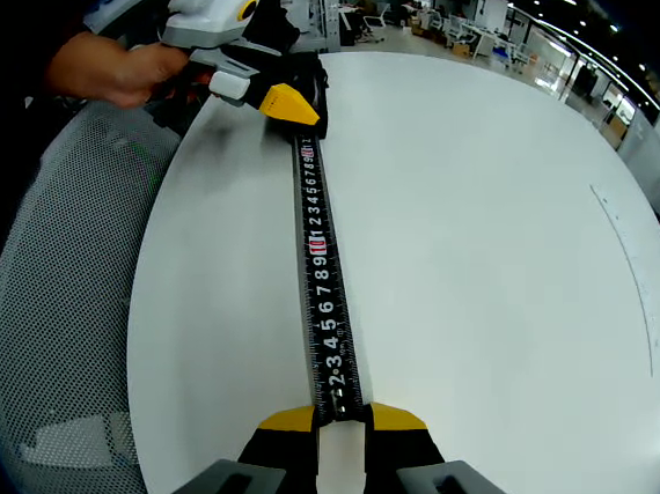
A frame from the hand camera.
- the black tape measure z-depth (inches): 5
